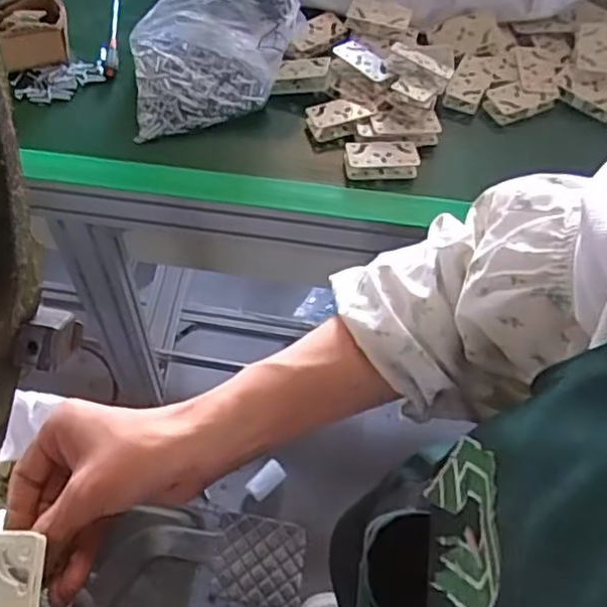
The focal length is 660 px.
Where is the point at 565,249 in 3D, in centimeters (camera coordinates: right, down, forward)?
(12.2, -2.8, 33.8)

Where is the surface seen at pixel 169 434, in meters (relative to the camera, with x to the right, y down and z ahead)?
(-0.072, 0.067, 0.351)

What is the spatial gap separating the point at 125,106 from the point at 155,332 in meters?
0.710

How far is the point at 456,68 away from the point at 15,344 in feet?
2.392

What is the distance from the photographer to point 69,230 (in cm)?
82.7

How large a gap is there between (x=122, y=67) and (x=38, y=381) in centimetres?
86.4

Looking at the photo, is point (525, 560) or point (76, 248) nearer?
point (525, 560)

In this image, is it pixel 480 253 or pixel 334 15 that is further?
pixel 334 15

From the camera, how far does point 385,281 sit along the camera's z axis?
1.353 ft

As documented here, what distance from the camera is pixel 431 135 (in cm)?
78.2

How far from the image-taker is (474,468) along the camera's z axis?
35.4cm

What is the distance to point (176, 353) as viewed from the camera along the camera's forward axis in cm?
138.8

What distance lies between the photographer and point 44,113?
0.796 meters

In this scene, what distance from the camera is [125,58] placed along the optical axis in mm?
826

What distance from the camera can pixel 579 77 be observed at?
82.6 centimetres

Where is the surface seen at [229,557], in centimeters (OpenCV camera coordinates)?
(-13.7, 43.0, 120.3)

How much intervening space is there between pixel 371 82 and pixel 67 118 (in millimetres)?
383

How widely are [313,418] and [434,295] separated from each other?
0.099 m

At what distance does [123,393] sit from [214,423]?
106.2 cm

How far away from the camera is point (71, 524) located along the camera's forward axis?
344 mm

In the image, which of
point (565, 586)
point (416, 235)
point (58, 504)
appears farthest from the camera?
point (416, 235)

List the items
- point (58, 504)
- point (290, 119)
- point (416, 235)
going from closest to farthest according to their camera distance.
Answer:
point (58, 504) < point (416, 235) < point (290, 119)

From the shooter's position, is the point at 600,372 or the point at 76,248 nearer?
the point at 600,372
